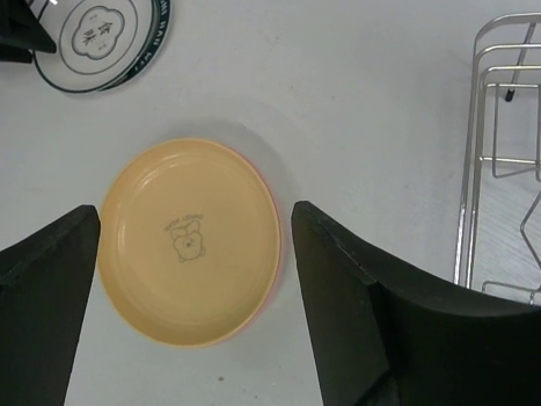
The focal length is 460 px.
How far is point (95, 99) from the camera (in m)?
0.576
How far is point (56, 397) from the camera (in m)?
0.108
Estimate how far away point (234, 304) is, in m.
0.424
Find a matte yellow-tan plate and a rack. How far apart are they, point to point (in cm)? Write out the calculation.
Matte yellow-tan plate: pixel (191, 239), depth ≈ 45.8 cm
Rack: pixel (523, 162), depth ≈ 36.8 cm
Offset in the image plane ≈ 28.4 cm
Depth offset = 45.8 − 36.8 = 9.0 cm
Distance = √(offset in the image plane² + depth offset²) = √(28.4² + 9.0²) = 29.8 cm
